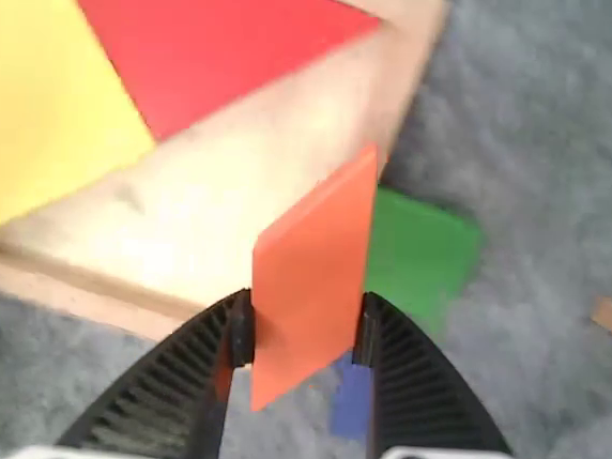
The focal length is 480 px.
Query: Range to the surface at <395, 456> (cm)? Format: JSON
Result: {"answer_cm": 7.6}
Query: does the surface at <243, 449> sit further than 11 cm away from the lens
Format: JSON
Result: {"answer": true}
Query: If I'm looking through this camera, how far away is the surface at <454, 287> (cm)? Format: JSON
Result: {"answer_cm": 15.0}
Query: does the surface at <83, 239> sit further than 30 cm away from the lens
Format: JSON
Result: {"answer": false}
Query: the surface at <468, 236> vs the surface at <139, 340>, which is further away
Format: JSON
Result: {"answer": "surface at <139, 340>"}
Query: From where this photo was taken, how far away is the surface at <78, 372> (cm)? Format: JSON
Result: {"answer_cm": 17.1}
